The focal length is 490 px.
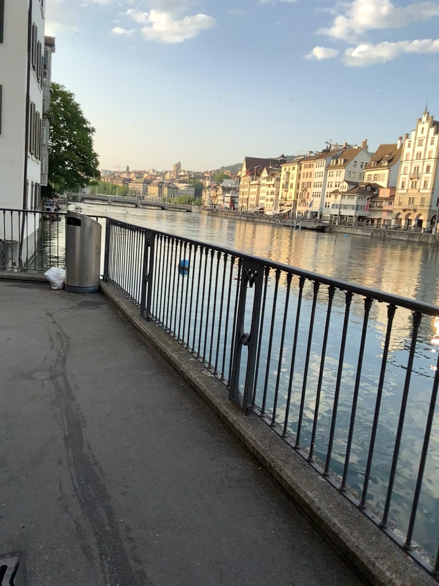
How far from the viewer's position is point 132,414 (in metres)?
3.28

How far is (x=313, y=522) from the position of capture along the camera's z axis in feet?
7.40

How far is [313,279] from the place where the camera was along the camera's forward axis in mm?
2400

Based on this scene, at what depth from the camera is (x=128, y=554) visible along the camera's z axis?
2000mm

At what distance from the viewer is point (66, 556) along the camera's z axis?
1.97 m

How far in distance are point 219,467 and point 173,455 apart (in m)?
0.28

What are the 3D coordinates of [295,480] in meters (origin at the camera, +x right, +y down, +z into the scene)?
(0.36, 0.93, 2.38)

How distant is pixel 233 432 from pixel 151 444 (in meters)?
0.51

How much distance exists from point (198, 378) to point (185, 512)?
4.64ft

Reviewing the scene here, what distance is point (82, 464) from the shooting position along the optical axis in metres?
2.62

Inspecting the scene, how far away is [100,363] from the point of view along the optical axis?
418 cm

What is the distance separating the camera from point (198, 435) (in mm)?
3061

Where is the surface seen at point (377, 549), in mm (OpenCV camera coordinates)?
(624, 1026, 1938)

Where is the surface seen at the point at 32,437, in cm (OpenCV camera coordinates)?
(-111, 86, 286)

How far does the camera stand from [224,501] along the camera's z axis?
2395mm
